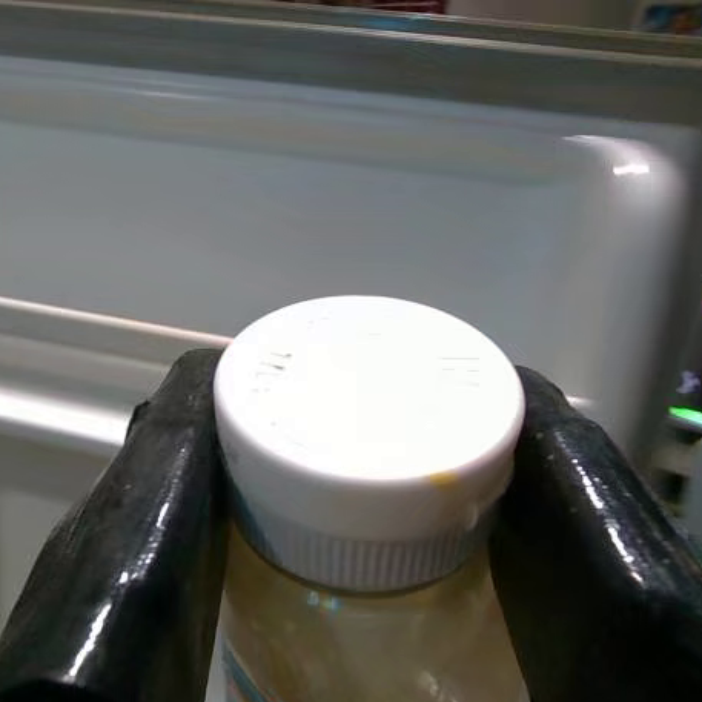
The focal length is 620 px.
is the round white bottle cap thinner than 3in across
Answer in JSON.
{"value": true}

